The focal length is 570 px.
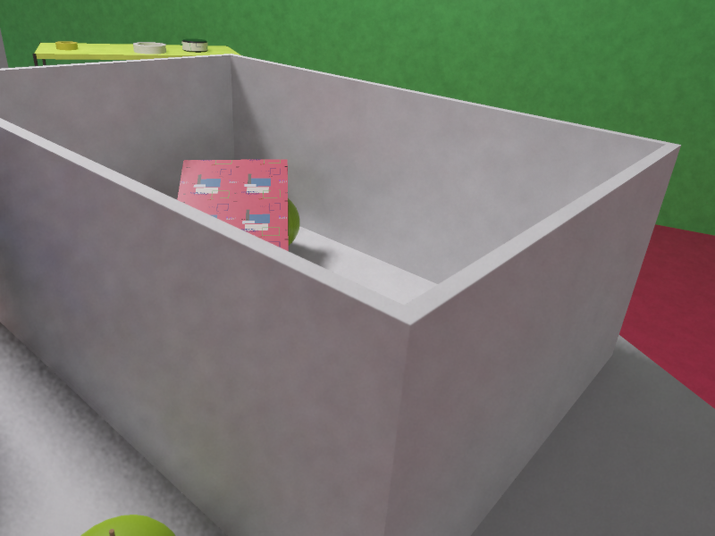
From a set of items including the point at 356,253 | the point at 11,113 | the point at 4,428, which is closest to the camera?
the point at 4,428

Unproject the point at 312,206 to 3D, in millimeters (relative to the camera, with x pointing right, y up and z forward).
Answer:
(-63, 86, 793)

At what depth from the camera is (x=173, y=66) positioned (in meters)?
0.743

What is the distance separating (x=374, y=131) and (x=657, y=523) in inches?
19.04

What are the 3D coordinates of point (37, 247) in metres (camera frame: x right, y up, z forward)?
(-0.243, 0.016, 0.431)

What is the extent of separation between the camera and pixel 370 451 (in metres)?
0.245

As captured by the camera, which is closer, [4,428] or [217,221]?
[217,221]

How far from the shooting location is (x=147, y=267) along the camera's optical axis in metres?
0.326

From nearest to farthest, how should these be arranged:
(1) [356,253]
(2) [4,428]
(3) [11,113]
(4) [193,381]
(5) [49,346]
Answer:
(4) [193,381]
(2) [4,428]
(5) [49,346]
(3) [11,113]
(1) [356,253]

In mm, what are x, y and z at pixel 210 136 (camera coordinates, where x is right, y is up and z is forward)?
(-214, 192, 824)

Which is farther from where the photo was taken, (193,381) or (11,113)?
(11,113)

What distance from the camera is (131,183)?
0.318 metres

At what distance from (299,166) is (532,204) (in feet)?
1.108

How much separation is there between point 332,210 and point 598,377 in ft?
1.284

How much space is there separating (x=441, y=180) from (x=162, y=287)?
39.6 centimetres

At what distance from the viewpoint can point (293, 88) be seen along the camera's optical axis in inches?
29.33

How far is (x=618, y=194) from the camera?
1.237 ft

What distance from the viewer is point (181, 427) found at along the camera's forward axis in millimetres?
365

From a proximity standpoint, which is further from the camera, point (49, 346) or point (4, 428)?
point (49, 346)

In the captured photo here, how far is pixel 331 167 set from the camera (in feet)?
2.448

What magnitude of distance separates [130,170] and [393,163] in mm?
348

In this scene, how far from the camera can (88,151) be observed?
694 mm

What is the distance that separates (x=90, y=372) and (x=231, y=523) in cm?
17.3
